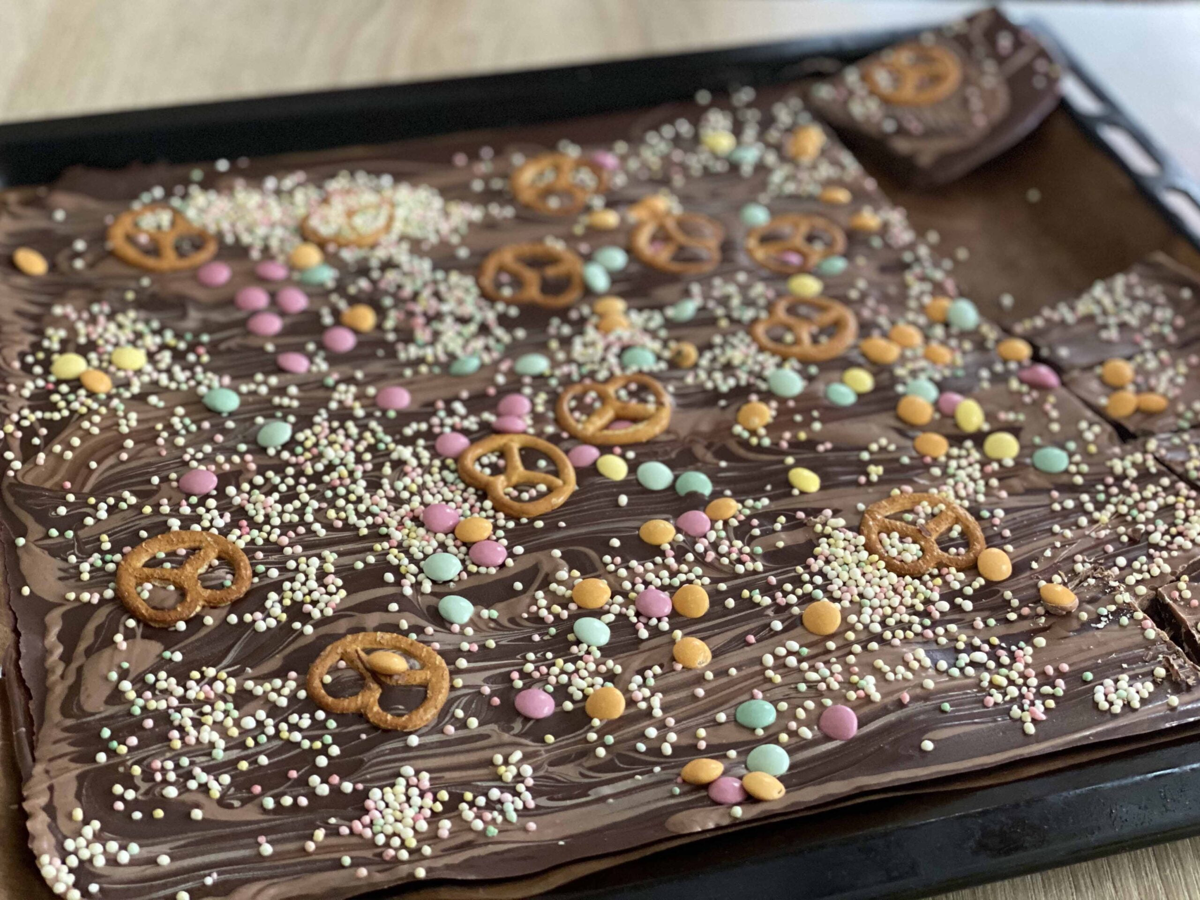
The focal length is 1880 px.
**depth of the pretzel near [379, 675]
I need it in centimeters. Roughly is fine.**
60 cm

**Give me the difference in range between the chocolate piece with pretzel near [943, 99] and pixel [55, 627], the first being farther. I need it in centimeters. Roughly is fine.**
19 cm

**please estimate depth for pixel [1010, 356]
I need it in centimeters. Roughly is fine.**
71 cm

